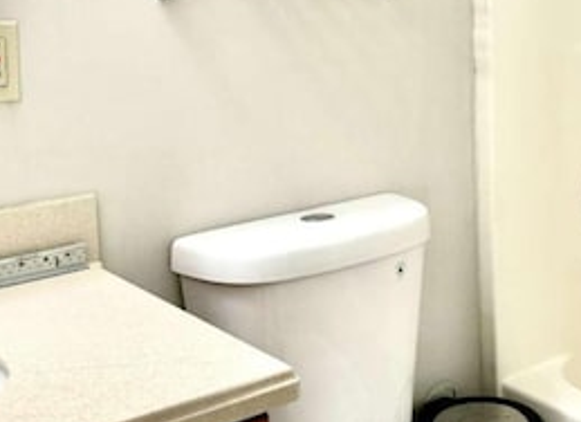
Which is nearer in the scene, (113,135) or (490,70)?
(113,135)

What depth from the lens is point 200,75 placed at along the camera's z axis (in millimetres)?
1632

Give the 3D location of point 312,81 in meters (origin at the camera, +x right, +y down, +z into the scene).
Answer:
(0.04, -0.22, 1.75)

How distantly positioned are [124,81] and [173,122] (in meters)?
0.10

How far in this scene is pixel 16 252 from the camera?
1512mm

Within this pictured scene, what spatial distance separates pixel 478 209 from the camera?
2.00 m

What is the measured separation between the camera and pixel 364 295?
1621 millimetres

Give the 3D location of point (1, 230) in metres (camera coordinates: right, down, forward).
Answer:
(-0.39, 0.02, 1.50)

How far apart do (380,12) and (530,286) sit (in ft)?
2.11

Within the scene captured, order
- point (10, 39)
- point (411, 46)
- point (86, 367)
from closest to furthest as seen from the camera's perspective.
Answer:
1. point (86, 367)
2. point (10, 39)
3. point (411, 46)

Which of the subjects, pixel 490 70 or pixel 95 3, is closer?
pixel 95 3

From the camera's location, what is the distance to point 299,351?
5.17ft

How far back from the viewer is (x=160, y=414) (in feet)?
3.62

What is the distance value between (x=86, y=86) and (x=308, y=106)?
392mm

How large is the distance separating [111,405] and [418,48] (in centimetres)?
98

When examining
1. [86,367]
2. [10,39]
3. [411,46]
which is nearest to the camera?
[86,367]

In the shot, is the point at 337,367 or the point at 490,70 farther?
the point at 490,70

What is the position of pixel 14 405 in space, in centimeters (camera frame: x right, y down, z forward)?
(-28, 20, 113)

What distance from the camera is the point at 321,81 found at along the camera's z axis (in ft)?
5.78

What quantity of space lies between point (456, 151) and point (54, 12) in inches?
32.1

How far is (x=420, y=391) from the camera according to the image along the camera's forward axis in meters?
1.99

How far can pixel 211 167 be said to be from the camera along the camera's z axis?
1.67 metres

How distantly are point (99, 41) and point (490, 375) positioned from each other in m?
1.03
